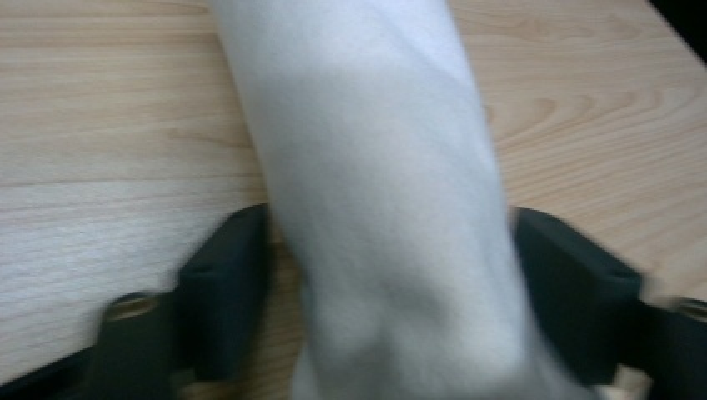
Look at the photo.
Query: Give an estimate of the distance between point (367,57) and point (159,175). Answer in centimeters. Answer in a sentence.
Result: The segment joining point (367,57) and point (159,175) has a length of 7.5 cm.
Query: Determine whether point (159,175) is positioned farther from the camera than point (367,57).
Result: yes
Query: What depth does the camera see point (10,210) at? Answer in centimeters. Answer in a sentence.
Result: The estimated depth of point (10,210) from the camera is 9.1 cm.
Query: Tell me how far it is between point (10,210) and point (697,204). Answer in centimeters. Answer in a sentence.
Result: The distance from point (10,210) to point (697,204) is 30.0 cm.
